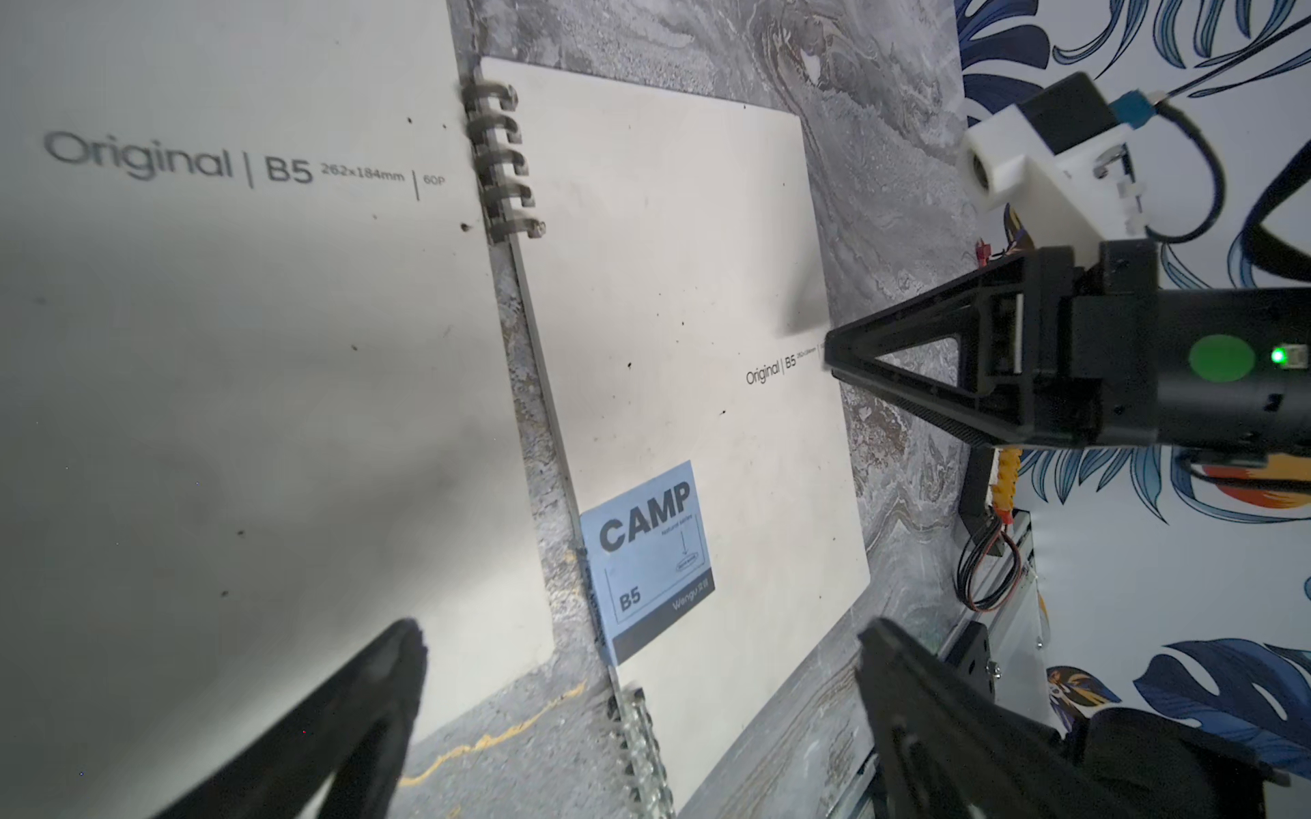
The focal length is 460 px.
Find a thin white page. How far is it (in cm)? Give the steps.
Position in the image: (671, 274)
Opposite edges: (638, 86), (757, 711)
Apparent span = √((757 - 638)² + (711 - 86)²) = 636 px
Physical span ≈ 26.9 cm
Depth = focal length · physical span / apparent span = 460 · 26.9 / 636 = 19.5 cm
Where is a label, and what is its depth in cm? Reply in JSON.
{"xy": [644, 533], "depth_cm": 18.1}
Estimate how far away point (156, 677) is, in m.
0.098
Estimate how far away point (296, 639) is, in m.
0.112
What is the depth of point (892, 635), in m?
0.086
